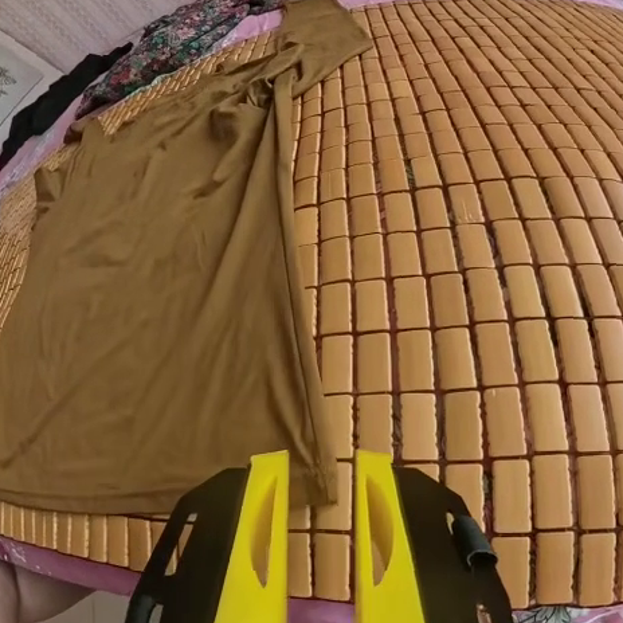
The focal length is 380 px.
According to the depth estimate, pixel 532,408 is 0.205m from the camera.
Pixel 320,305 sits 0.295m from the camera.
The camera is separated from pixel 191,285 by 0.361m.
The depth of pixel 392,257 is 0.298m.
